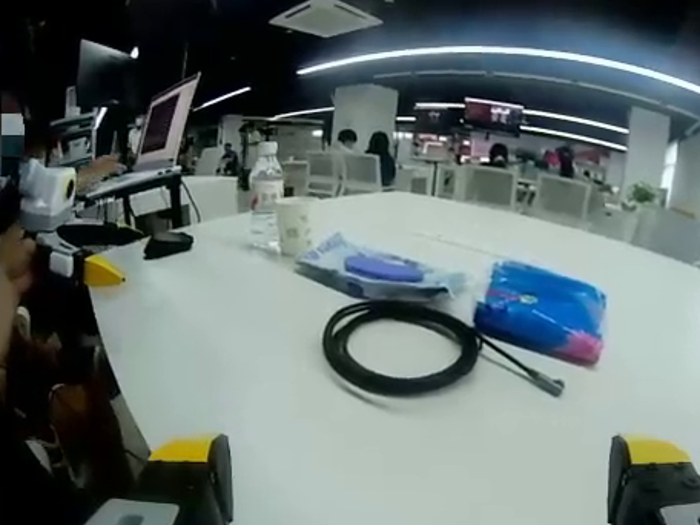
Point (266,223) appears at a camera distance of 21.0 in.
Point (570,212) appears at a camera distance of 84.9 in.
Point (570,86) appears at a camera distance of 159.8 in.
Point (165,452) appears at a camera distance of 3.2 in.
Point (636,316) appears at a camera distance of 12.5 in.
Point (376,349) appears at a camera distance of 10.8 in.
